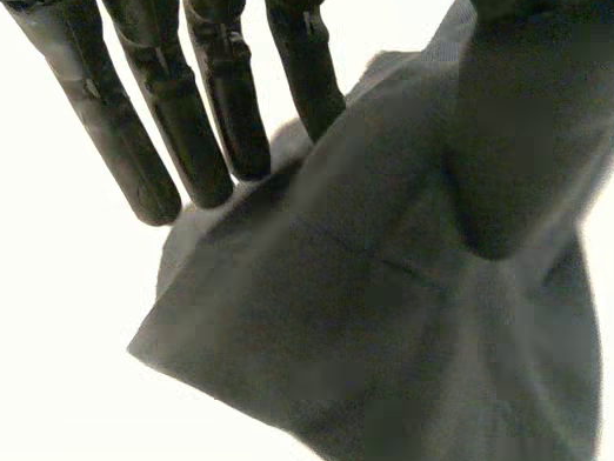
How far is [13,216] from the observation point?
0.532 m

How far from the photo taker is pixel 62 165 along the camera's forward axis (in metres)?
0.551

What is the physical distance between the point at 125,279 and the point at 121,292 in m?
0.054

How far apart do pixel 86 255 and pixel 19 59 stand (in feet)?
0.795

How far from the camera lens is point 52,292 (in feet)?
1.835

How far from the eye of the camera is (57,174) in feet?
1.803

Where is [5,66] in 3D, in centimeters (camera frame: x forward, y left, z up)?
(51.3, 34.5, 18.8)

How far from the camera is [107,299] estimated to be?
0.582 meters

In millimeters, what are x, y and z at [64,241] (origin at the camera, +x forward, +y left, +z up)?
(560, 302, -14)

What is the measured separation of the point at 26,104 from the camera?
0.527m

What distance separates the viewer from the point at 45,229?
0.549m

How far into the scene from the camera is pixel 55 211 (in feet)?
1.814

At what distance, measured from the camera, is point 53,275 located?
558mm

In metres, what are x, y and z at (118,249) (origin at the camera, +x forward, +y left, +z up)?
(0.591, 0.246, -0.025)

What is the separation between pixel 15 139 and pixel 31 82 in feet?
0.225
